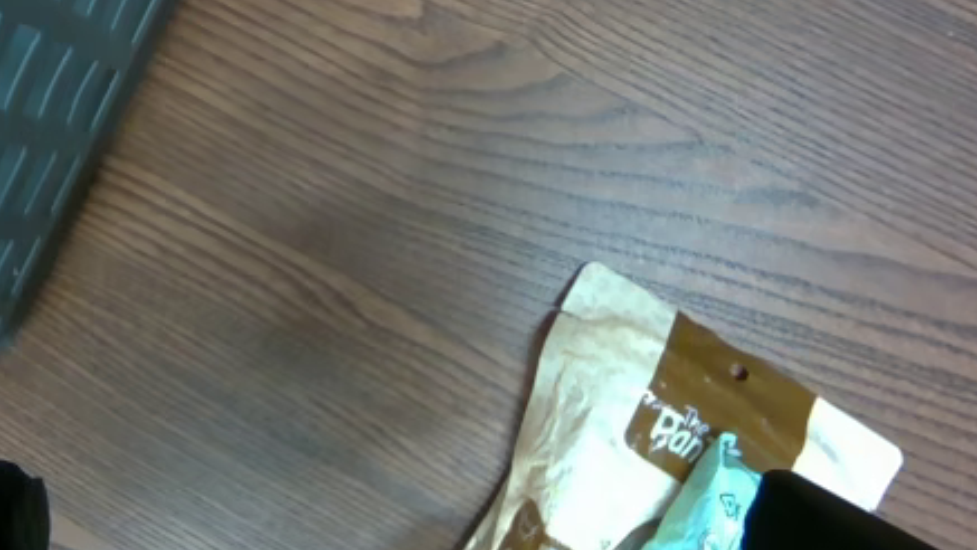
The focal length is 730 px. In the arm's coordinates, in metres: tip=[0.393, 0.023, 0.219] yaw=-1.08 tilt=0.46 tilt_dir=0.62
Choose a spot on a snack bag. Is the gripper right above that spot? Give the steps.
Snack bag: pixel (644, 385)
Where the gripper would land: (415, 328)
Offset right in the picture ≈ 0.093 m
Offset up in the picture ≈ -0.019 m
Picture right, in the arm's axes = (cos(yaw), sin(yaw)) = (cos(-1.08), sin(-1.08)) = (0.471, -0.882)
Picture up, in the arm's axes = (-sin(yaw), cos(yaw)) = (0.882, 0.471)
Move = offset right * picture right + offset up * picture up = 0.093 * (0.471, -0.882) + (-0.019) * (0.882, 0.471) = (0.027, -0.091) m
Target = tip + move = (0.393, 0.023) + (0.027, -0.091) = (0.420, -0.068) m
Length of the move = sqrt(0.027^2 + (-0.091)^2) = 0.095 m
Lined up (within 0.02 m)? 0.095 >= 0.02, so no
